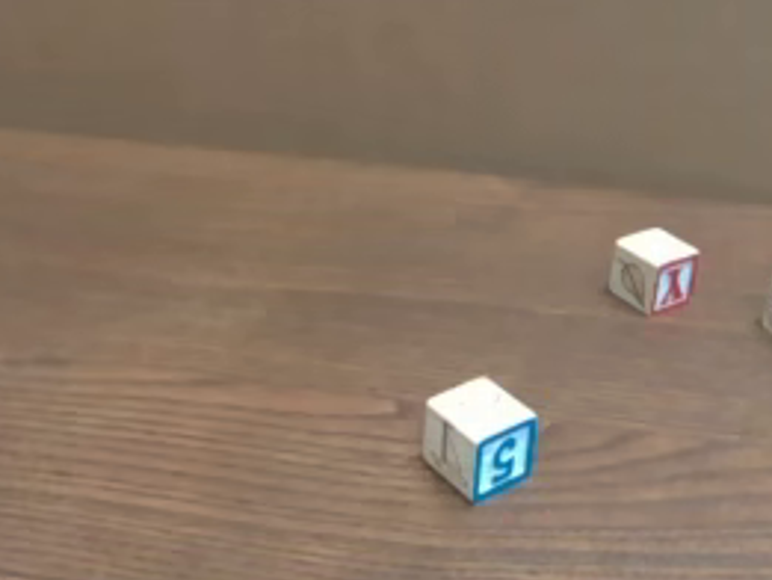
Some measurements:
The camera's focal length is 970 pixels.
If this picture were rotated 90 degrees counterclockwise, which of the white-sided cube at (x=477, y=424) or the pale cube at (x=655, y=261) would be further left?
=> the pale cube
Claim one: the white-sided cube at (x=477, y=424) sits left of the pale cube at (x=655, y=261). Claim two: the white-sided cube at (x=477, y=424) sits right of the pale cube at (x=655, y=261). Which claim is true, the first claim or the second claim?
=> the first claim
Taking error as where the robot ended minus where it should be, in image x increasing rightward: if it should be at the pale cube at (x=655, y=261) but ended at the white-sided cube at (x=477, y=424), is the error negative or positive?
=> negative
